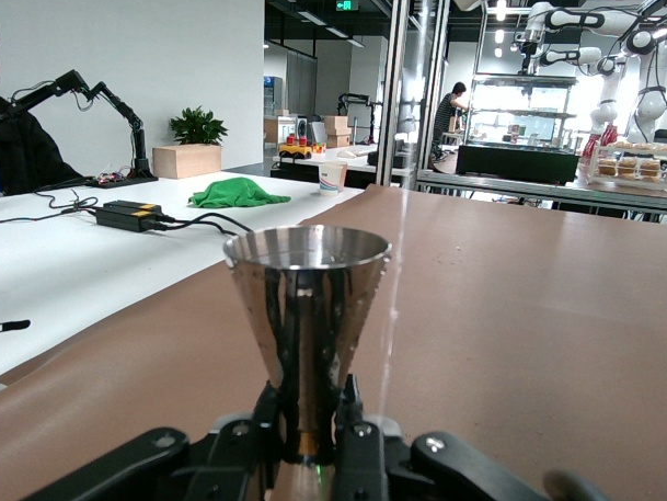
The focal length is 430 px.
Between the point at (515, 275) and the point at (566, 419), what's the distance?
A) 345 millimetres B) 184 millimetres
A

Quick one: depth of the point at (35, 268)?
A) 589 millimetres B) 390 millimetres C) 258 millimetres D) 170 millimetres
A

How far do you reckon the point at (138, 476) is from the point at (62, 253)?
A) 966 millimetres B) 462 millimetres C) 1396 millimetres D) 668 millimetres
D

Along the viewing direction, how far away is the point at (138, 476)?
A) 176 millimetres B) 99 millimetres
B

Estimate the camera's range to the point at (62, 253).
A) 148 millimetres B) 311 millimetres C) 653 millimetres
C

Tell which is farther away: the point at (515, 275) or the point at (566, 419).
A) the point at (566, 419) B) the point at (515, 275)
B

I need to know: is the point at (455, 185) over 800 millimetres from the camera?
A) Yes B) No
A

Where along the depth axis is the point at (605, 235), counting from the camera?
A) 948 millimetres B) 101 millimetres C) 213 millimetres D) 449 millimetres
A

